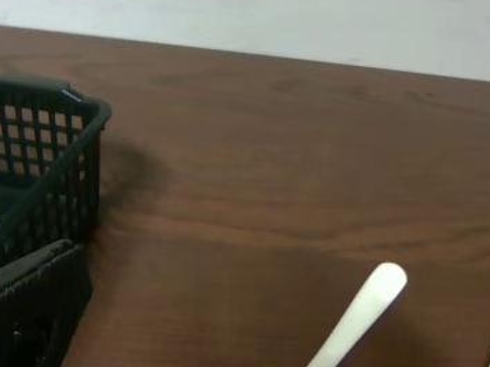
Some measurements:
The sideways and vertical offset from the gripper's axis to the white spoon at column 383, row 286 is 2.3 in right and 6.3 in down.
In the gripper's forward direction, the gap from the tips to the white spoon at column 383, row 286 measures 6.2 in.
